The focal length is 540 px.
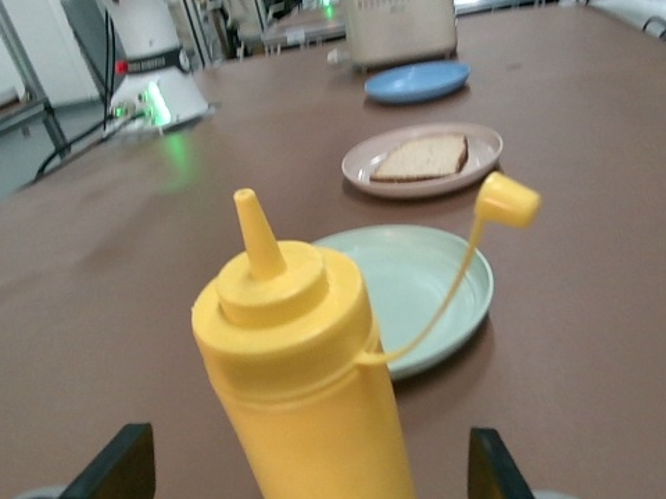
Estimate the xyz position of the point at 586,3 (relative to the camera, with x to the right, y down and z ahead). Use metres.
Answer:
(0.710, -0.690, 1.460)

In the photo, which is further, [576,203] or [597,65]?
[597,65]

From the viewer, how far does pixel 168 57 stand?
3.585 ft

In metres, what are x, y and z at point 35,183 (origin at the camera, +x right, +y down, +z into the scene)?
(-0.532, -0.118, 0.972)

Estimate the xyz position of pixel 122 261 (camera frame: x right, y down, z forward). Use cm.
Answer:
(-24.0, 1.3, 62.2)

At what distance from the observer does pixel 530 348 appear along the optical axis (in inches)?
14.39

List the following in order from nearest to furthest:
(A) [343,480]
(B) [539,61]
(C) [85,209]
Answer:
(A) [343,480] → (C) [85,209] → (B) [539,61]

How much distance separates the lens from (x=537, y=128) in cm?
71.7

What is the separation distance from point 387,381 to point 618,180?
46.0 cm

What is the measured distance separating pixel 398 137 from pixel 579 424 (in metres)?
0.505

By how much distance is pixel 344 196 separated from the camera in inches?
25.71

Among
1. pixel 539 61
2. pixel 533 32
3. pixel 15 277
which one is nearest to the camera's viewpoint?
pixel 15 277

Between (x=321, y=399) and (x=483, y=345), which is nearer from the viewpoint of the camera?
(x=321, y=399)

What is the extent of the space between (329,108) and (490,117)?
333 millimetres

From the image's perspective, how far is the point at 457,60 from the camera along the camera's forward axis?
1165 millimetres

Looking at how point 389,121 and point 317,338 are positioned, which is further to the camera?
point 389,121

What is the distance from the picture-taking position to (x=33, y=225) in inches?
30.88

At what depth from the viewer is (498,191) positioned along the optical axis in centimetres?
11.5

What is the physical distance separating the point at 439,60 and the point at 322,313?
45.59 inches

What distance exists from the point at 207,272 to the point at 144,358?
0.130 m

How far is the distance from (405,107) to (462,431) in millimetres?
703

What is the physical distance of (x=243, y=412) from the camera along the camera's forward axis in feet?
0.597

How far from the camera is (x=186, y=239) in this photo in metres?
0.636
